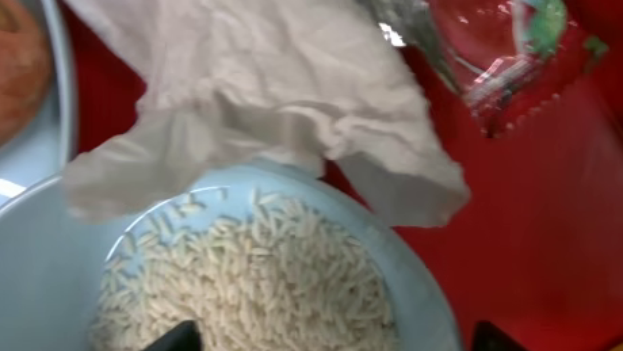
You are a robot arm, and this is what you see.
Query: Is the plate near (30, 159) out of reach for the gripper fingertips if they can only go 50 mm in a straight line? True or false?
Result: true
Query: In terms of the image's left and right, which way does the rice go to reach the plate near (30, 159)?
Result: left
Query: Is the plate near (30, 159) located up or down from the rice, as seen in the picture?
Result: up
